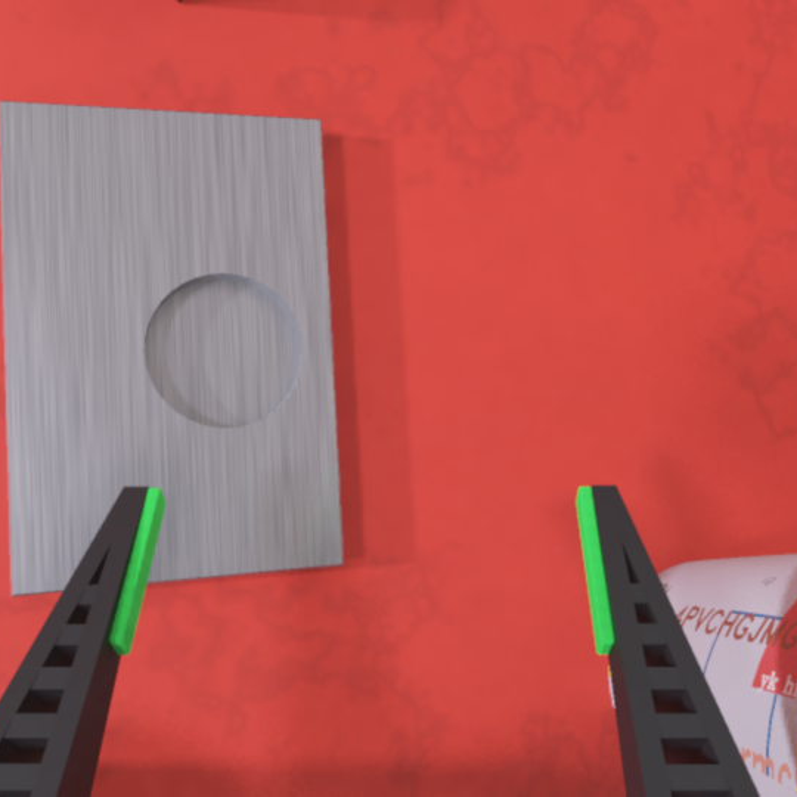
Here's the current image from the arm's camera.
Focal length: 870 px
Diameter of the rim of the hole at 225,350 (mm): 34
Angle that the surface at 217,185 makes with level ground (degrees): 0
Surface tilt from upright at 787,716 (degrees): 6
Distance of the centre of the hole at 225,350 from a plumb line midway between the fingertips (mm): 35
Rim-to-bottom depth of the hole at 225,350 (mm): 7
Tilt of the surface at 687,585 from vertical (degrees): 8
